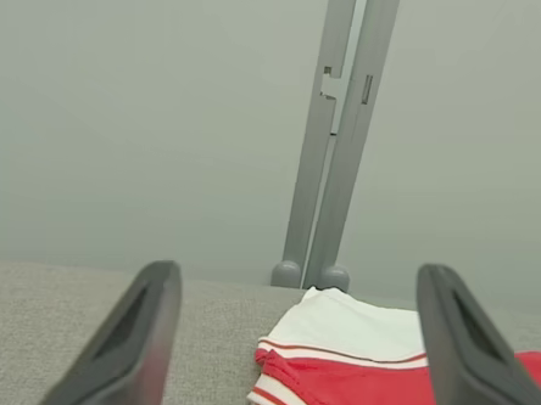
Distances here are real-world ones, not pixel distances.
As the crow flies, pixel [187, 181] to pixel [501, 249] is 45.0 cm.
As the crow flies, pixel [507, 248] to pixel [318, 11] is 42.2 cm.
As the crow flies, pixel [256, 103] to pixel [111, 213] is 23.7 cm.
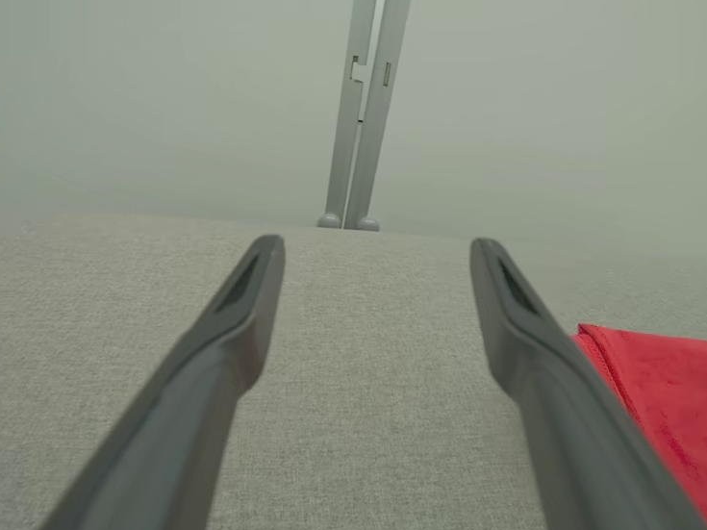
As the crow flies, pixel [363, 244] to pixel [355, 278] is 7.4 cm.
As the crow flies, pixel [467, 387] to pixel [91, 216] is 36.8 cm.
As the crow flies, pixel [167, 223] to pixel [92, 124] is 36.9 cm.
